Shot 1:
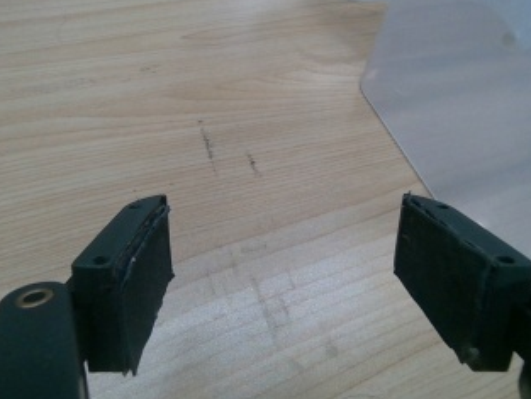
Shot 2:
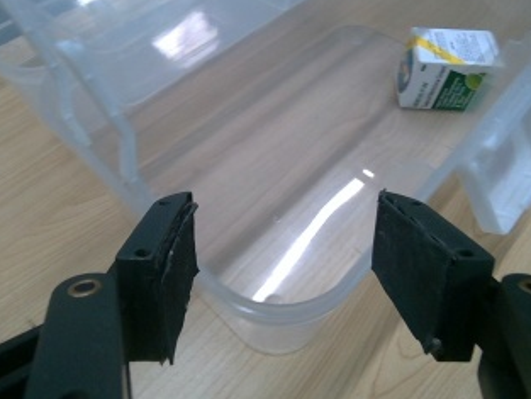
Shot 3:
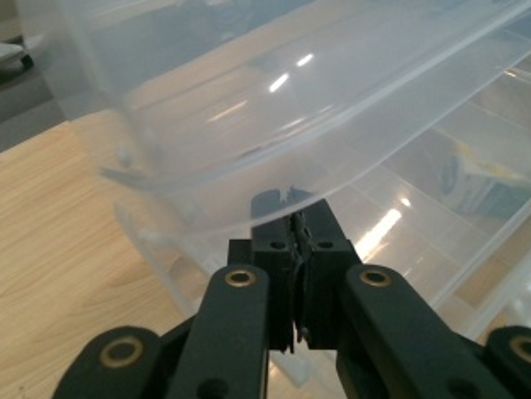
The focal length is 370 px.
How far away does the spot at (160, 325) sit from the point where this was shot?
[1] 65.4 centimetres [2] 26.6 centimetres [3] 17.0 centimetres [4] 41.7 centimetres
2
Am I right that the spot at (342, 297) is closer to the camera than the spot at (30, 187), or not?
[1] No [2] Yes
2
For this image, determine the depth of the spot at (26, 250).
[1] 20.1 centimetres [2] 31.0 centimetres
2
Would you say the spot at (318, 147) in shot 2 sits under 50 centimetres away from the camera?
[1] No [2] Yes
2
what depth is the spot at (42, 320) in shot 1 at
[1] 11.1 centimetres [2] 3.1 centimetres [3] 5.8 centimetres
3
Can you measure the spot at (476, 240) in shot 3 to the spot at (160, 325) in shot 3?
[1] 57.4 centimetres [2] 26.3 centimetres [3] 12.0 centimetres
2
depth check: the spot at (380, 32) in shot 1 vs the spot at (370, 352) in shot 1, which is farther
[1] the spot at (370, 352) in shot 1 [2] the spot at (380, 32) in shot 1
2
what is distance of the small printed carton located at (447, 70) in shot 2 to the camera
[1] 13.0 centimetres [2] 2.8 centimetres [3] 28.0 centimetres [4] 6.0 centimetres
3
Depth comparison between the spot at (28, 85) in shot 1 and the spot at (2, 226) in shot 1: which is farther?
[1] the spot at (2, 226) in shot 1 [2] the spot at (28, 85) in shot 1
2
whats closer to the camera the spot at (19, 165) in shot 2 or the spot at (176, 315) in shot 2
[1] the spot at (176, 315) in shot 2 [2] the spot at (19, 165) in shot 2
1
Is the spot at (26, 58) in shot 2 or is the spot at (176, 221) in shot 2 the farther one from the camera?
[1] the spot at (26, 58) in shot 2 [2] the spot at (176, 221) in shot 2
1
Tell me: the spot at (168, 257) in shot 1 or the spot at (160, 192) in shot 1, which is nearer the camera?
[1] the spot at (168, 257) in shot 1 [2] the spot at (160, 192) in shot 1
1
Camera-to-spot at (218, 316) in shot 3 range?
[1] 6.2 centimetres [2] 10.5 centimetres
1
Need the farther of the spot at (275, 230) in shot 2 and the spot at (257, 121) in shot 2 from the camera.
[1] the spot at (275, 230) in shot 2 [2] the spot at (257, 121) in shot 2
2
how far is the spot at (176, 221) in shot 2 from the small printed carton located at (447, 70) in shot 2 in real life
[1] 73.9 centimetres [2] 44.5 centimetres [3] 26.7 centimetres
3
